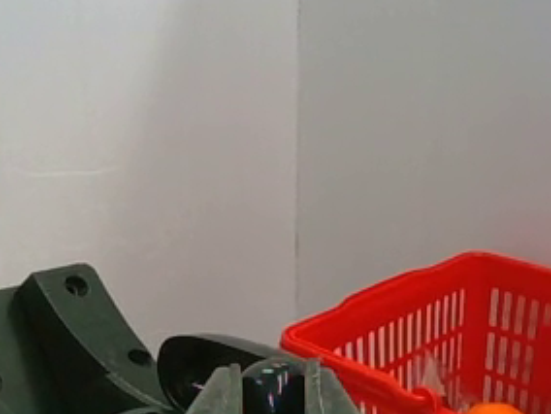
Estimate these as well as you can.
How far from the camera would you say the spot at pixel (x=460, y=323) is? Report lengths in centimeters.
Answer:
Roughly 81.2 cm.
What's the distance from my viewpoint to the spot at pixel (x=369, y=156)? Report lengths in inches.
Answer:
Roughly 36.9 in from the viewpoint.
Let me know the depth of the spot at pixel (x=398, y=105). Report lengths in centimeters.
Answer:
Somewhere near 89.2 cm.
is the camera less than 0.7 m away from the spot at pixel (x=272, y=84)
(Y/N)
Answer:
N
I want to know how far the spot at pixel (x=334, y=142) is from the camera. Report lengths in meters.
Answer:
That's 0.972 m.
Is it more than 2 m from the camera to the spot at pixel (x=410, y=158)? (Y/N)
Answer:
N
